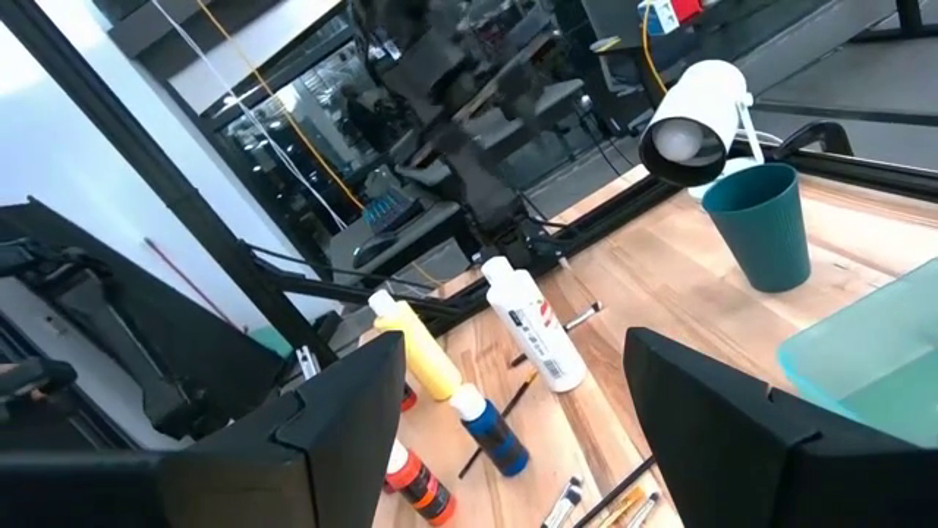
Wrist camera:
Operator: Seen from in front of a backlit sign showing this photo, does the dark green cup appear to the right or left of the orange-red bottle at [408, 477]?
A. right B. left
Robot: A
Operator: In image terms, which way, left or right, should the gripper shift to go from the dark green cup over to the orange-red bottle at [408, 477]?
A. right B. left
Robot: B
